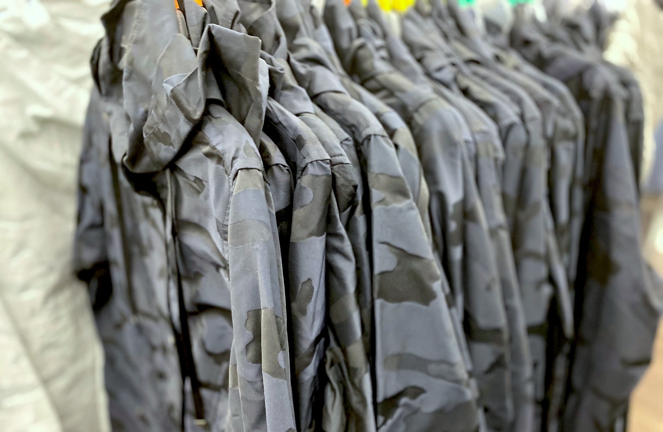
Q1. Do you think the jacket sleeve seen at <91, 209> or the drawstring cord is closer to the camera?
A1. The drawstring cord.

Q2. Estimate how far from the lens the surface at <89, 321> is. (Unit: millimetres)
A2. 824 millimeters.

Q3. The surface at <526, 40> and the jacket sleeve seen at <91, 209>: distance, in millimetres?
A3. 665 millimeters.

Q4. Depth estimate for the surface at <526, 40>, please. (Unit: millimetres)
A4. 881 millimeters.

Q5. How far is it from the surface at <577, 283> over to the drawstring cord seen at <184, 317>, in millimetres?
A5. 560 millimeters.

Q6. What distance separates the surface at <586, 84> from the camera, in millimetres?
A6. 796 millimeters.

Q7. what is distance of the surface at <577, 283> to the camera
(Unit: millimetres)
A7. 854 millimeters.

